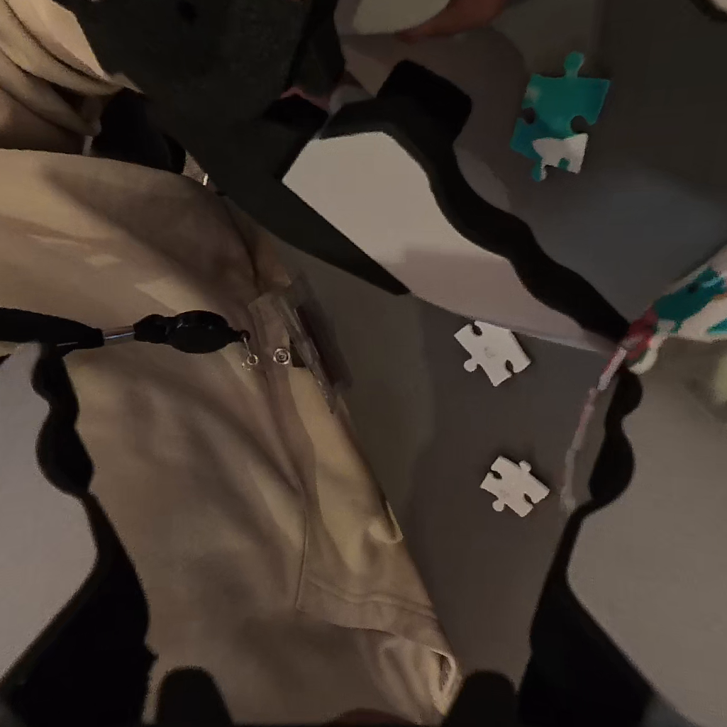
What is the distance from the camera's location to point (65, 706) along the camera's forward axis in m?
0.06

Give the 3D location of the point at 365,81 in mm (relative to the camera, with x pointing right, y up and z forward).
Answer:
(0, 116, 240)

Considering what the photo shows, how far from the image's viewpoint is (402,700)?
1.291 ft

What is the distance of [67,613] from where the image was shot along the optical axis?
6.3 cm

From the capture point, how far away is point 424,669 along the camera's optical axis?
0.42m

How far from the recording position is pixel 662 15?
166 mm

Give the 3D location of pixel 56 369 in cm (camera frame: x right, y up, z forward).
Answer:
(-5.9, -0.1, 10.7)

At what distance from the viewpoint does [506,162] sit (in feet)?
0.71

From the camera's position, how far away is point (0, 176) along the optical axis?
0.32 m

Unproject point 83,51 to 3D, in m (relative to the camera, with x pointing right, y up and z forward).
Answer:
(-0.158, 0.174, 0.319)

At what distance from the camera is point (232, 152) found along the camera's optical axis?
0.13 meters

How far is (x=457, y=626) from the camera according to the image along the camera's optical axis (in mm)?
368
